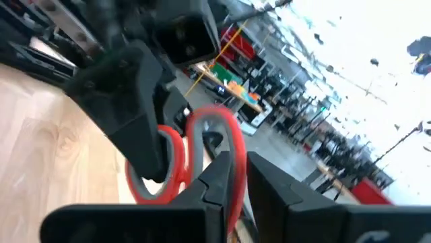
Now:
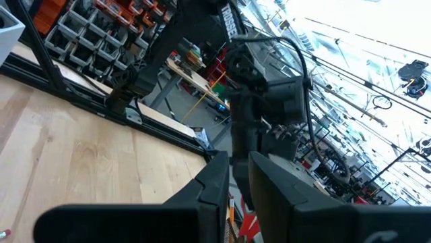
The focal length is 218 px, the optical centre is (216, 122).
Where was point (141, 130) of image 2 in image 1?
hidden
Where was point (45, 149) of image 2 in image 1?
out of view
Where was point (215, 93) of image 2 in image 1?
[213, 73]
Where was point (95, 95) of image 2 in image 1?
[62, 65]
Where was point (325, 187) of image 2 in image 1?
[329, 168]
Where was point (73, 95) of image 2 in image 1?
[27, 63]
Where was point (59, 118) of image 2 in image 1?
[4, 90]
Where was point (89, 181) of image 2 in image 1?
[41, 172]
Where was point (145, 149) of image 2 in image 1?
hidden
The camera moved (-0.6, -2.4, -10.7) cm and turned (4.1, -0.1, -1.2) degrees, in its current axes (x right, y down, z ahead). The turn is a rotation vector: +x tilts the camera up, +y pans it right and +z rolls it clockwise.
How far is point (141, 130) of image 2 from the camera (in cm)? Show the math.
In image 1: hidden, so can't triangulate
Estimated depth ≈ 65.1 cm
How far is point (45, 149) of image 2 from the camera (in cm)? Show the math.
In image 1: out of view, so can't triangulate
Estimated depth ≈ 37.7 cm
